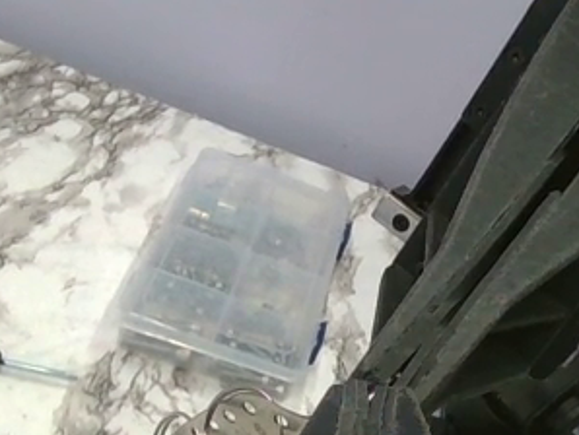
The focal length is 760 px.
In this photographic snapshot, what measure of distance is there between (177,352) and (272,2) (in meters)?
0.342

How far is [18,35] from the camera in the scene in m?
0.803

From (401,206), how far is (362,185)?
52.4 cm

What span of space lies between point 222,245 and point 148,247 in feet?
0.186

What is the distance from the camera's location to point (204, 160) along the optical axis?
688 millimetres

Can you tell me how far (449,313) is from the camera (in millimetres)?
174

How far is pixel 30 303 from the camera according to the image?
567mm

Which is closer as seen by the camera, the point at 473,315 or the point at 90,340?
the point at 473,315

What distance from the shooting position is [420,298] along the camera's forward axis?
0.172m

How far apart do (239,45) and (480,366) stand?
0.600 meters

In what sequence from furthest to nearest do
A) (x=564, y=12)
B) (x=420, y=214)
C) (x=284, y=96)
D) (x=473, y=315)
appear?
(x=284, y=96)
(x=420, y=214)
(x=564, y=12)
(x=473, y=315)

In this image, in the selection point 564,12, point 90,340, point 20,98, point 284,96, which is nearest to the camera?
point 564,12

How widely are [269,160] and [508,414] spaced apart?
369 mm

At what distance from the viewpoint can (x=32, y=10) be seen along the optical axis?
0.785 m

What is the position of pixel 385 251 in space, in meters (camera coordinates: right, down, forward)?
(0.090, 0.032, 0.709)

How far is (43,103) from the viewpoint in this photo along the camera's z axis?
0.726 m

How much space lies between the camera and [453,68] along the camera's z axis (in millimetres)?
717

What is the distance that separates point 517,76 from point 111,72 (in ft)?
2.122

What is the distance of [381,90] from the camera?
747mm

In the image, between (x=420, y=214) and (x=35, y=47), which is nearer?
(x=420, y=214)

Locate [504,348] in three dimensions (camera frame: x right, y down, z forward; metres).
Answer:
(0.059, 0.036, 0.203)

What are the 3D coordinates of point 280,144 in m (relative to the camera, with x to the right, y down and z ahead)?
(-0.006, -0.073, 0.808)

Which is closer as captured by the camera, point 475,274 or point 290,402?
point 475,274
